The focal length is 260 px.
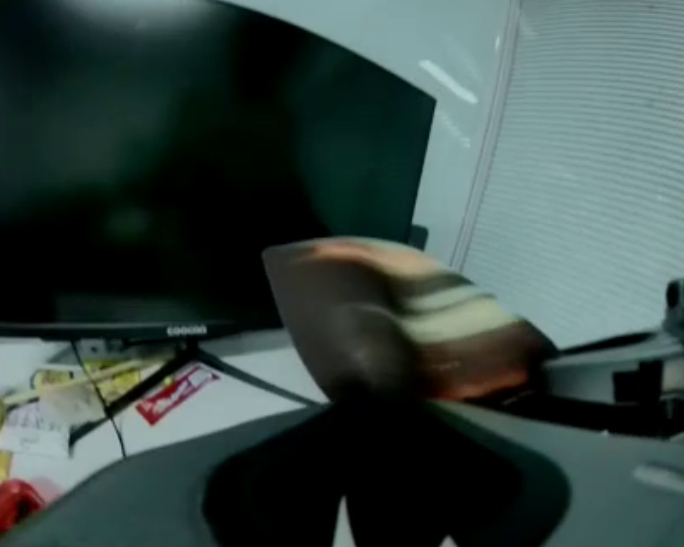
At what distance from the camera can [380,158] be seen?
383 millimetres

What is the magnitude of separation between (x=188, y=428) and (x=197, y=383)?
3.09 inches

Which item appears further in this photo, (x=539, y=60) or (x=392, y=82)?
(x=539, y=60)

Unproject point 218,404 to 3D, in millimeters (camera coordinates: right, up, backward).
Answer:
(-172, -177, -316)

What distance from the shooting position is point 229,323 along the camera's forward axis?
0.336 meters

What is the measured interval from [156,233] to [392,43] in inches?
25.44

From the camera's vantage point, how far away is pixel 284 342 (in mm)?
493

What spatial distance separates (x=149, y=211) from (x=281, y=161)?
0.543 feet

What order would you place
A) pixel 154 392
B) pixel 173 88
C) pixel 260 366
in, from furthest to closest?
pixel 260 366 → pixel 154 392 → pixel 173 88

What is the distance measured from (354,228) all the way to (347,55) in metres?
0.255

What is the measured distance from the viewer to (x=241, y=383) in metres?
0.364

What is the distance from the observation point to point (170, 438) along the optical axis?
0.246 meters

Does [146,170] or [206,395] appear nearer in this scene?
[146,170]

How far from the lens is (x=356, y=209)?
15.33 inches

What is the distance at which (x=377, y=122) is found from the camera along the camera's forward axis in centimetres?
36.0

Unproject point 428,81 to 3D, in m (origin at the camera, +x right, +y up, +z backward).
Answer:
(0.222, 0.524, -0.580)

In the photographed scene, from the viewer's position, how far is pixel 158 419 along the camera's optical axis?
0.262 meters

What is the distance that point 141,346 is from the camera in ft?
1.146

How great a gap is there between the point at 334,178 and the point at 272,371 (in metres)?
0.319

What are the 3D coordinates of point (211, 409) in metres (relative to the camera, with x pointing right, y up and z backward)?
(-0.177, -0.179, -0.304)

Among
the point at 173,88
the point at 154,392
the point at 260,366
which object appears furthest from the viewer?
the point at 260,366

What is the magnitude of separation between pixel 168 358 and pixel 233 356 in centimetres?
10.5

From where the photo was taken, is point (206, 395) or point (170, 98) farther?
point (206, 395)
